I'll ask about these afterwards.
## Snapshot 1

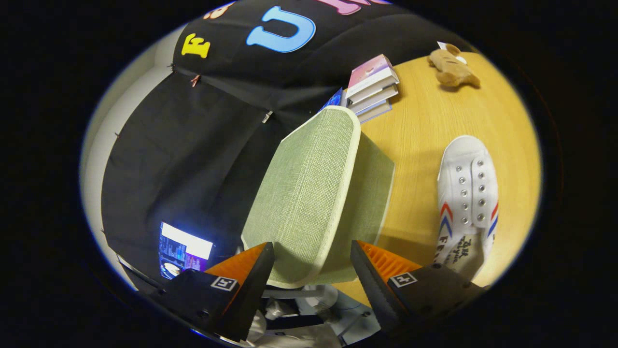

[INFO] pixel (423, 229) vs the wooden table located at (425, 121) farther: wooden table located at (425, 121)
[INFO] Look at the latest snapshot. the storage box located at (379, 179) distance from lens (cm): 24.3
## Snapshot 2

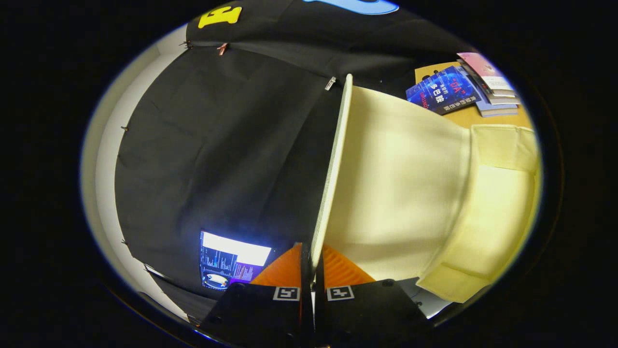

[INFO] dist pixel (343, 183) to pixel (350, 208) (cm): 3.2
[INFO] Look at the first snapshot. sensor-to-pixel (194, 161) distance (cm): 78.0
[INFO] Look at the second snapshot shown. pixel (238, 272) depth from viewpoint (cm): 62.8
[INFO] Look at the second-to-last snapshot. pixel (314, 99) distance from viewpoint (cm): 89.6
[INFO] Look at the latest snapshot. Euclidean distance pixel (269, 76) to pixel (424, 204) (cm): 88.1
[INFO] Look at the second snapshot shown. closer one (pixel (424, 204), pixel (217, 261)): pixel (424, 204)
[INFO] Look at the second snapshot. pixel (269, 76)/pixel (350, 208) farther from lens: pixel (269, 76)
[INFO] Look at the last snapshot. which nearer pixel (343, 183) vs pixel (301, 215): pixel (343, 183)
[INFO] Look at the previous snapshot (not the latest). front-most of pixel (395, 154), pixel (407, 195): pixel (407, 195)
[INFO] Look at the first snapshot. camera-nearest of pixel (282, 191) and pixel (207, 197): pixel (282, 191)
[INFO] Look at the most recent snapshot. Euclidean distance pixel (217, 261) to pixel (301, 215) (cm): 53.7
